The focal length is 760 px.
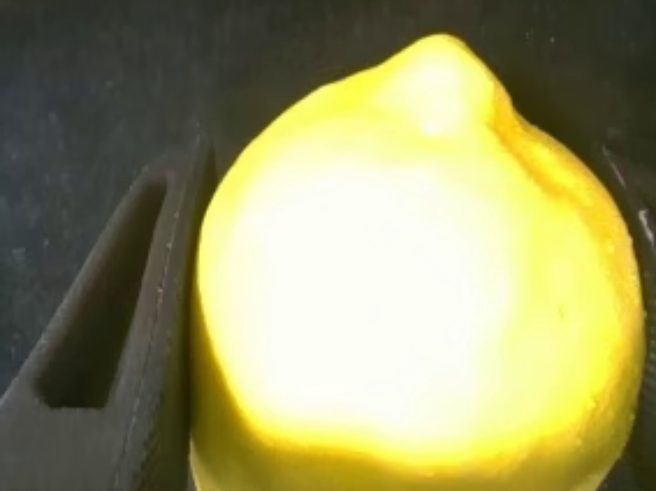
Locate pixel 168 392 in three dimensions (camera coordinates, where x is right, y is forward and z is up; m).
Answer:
(-0.020, 0.094, -0.018)

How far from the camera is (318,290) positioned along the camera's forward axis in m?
0.092

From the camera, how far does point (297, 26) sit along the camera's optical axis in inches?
4.83

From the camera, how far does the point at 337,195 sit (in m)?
0.095

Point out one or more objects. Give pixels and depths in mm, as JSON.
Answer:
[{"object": "yellow lemon", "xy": [416, 318], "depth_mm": 89}]

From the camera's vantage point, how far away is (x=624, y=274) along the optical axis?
0.341 feet

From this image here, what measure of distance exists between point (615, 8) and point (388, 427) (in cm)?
7.7

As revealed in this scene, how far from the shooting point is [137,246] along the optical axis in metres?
0.111

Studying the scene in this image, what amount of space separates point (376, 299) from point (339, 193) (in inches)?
0.57

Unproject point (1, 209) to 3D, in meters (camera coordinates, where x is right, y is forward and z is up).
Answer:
(-0.059, 0.138, 0.007)

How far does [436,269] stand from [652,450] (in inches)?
1.71

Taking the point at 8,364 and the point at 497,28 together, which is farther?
the point at 8,364

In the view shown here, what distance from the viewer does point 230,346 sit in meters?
0.098

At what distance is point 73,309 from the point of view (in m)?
0.099

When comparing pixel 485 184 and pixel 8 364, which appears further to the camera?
pixel 8 364

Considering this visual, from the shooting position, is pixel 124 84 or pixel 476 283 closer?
pixel 476 283

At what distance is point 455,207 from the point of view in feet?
0.300
